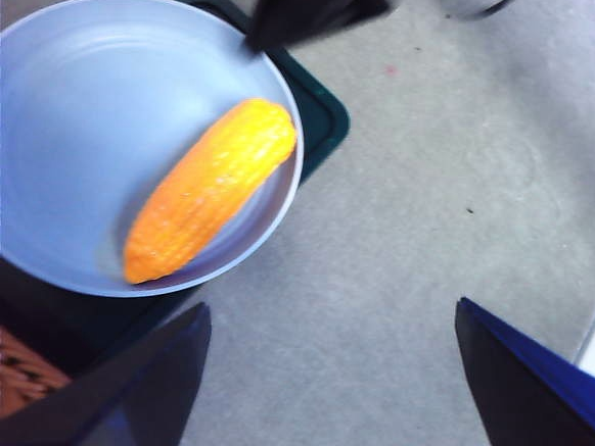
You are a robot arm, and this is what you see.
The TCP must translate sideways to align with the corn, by 0.073 m left.
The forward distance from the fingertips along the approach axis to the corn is 0.145 m.
